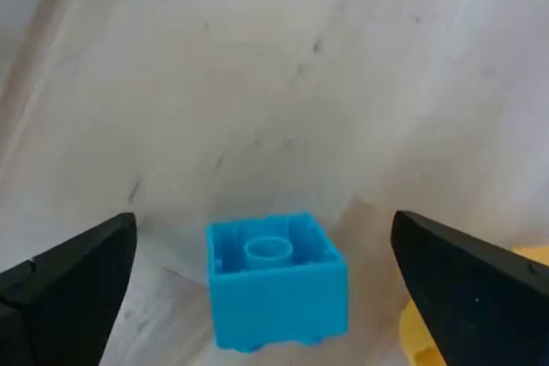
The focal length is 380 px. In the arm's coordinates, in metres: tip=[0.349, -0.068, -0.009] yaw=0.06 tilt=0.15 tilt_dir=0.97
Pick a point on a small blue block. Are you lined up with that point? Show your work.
Small blue block: pixel (277, 279)
Where the gripper would land: (267, 226)
Offset right in the picture ≈ -0.003 m
Offset up in the picture ≈ -0.002 m
Picture right, in the arm's axes = (cos(yaw), sin(yaw)) = (cos(0.06), sin(0.06)) = (0.998, 0.060)
Picture up, in the arm's axes = (-sin(yaw), cos(yaw)) = (-0.060, 0.998)
Move = offset right × picture right + offset up × picture up = -0.003 × (0.998, 0.060) + (-0.002) × (-0.060, 0.998) = (-0.003, -0.002) m
New position = tip + move = (0.349, -0.068) + (-0.003, -0.002) = (0.346, -0.070) m
Distance to move = √((-0.003)² + (-0.002)²) = 0.004 m
Lined up (within 0.02 m)? 0.004 < 0.02, so yes
